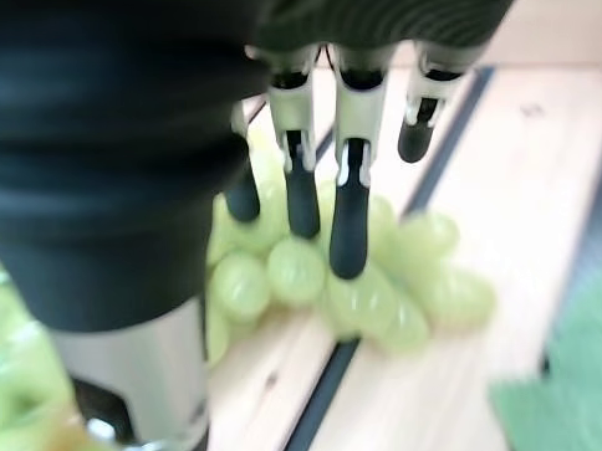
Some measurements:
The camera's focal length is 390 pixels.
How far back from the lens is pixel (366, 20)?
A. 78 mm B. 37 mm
A
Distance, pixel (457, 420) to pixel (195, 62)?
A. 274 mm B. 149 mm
B
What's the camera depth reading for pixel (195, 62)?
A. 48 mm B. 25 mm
A
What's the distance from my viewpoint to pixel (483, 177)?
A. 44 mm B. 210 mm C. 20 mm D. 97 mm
B
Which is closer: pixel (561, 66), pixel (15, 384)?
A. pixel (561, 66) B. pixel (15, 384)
B
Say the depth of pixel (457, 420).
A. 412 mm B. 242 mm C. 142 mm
C
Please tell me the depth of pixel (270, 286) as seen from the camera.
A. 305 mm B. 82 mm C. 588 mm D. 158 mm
D
